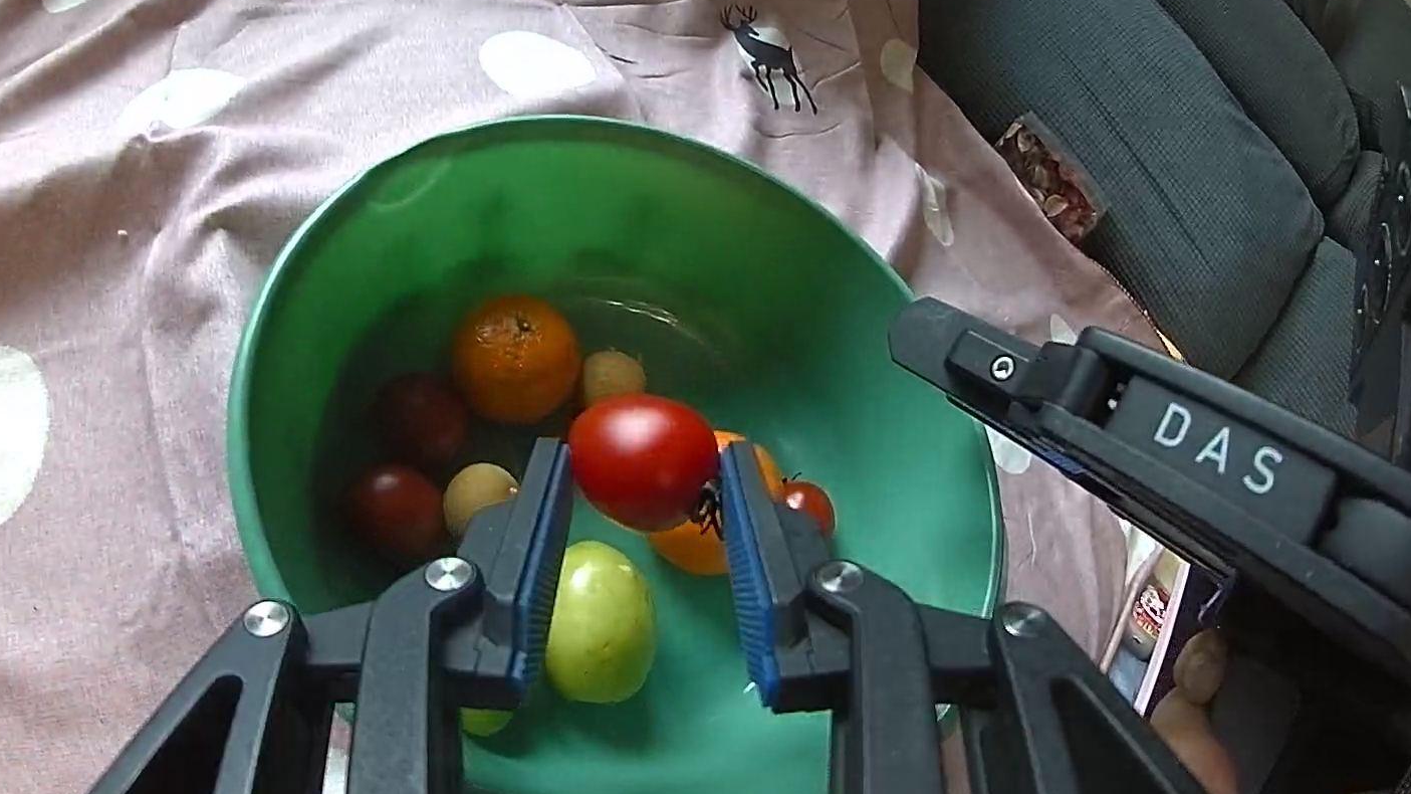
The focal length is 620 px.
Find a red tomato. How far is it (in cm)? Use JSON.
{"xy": [643, 474], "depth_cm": 11.4}
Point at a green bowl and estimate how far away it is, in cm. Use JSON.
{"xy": [912, 412], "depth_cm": 19.3}
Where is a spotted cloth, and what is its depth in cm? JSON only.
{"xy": [329, 50], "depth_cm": 27.2}
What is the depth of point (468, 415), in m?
0.190
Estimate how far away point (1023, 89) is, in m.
0.507
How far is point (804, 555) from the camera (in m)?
0.084
